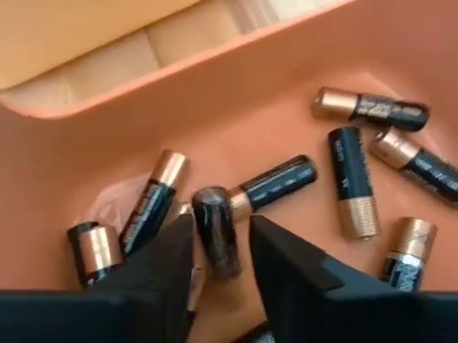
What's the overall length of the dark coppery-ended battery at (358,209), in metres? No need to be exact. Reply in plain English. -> Roughly 0.05m.
